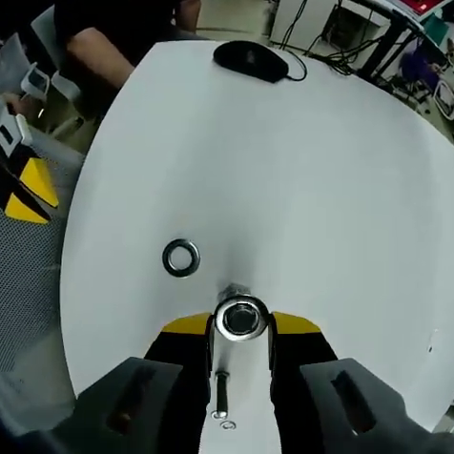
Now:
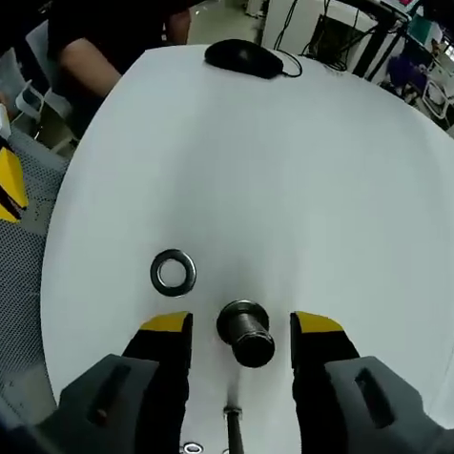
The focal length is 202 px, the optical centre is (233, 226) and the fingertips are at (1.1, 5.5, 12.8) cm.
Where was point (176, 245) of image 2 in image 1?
[183, 234]
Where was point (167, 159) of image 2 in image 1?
[176, 160]
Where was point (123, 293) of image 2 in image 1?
[138, 274]
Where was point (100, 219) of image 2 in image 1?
[117, 213]
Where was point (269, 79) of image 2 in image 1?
[273, 83]
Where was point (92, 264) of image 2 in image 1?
[109, 250]
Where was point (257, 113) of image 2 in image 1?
[259, 119]
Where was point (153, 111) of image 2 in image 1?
[163, 112]
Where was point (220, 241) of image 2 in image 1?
[221, 233]
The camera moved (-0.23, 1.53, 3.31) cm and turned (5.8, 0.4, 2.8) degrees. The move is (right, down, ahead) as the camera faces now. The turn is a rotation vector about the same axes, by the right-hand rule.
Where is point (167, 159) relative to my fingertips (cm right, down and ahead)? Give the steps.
In image 1: (176, 160)
Lens distortion: small
With the camera's turn undone = (176, 160) rotated by (-5.8, -0.4, -2.8) degrees = (173, 185)
Disparity in y = 185 - 159 = 26 px
Pixels from centre = 185 - 226 = -41 px
Depth = (focal length × move down - pixels from centre × move ahead) / disparity = (202 × 1.53 - (-41) × 3.31) / 26 = (309.06 - (-135.71)) / 26 = 444.77 / 26 = 17.1 cm
Right of the camera ≈ -6.1 cm
Down from the camera ≈ -6.1 cm
Offset = (right, down, depth) - fingertips = (-6.1, -6.1, 17.1) - (1.1, 5.5, 12.8) = (-7.2, -11.6, 4.3) cm
Between the fingers? no
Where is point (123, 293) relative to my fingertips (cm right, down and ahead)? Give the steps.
In image 1: (138, 274)
Lens distortion: too large to triangulate
Estimated depth ≈ 14.0 cm
Right of the camera ≈ -8.9 cm
Down from the camera ≈ 5.5 cm
Offset = (right, down, depth) - fingertips = (-8.9, 5.5, 14.0) - (1.1, 5.5, 12.8) = (-10.0, 0.0, 1.2) cm
Between the fingers? no
